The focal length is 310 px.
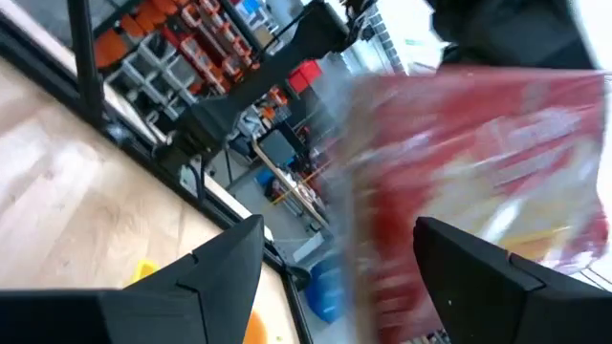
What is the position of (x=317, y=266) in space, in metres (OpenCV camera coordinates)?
(0.115, 1.013, 3.372)

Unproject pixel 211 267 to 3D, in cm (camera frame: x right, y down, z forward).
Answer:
(-2.1, 2.0, 6.7)

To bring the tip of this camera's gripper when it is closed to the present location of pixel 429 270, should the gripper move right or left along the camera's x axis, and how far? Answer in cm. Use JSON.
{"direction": "right", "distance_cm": 2.7}

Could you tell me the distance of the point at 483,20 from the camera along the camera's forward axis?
0.17 meters

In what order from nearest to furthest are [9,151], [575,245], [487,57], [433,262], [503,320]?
1. [503,320]
2. [433,262]
3. [575,245]
4. [487,57]
5. [9,151]

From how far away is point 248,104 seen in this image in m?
0.52

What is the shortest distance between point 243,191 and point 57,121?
3351mm

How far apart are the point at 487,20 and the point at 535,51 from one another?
0.098 feet

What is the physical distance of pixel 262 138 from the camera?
2212mm

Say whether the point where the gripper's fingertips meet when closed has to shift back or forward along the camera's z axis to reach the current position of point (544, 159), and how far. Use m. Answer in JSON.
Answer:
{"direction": "forward", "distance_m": 0.026}

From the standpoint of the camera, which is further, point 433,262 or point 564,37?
point 564,37

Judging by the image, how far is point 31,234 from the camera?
0.888 feet

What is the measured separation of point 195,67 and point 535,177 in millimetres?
2074

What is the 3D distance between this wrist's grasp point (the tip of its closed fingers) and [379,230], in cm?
1.8

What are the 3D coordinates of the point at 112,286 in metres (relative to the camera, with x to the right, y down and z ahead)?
(-0.196, 0.114, 0.308)

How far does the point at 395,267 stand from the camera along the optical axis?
11.7cm

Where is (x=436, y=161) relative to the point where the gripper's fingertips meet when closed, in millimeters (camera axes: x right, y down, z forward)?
(40, -23, 11)

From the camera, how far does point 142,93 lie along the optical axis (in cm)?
187.1

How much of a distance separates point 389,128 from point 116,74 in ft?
7.09

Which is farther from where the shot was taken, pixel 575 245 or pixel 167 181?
pixel 167 181

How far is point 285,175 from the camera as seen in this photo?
2.35m

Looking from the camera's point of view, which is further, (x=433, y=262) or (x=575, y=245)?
(x=575, y=245)

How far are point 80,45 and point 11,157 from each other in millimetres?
185

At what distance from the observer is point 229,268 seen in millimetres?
72

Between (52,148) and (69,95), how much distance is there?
114mm

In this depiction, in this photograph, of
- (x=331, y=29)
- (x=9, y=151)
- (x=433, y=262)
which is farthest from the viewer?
(x=331, y=29)

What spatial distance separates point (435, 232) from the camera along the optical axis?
0.09m
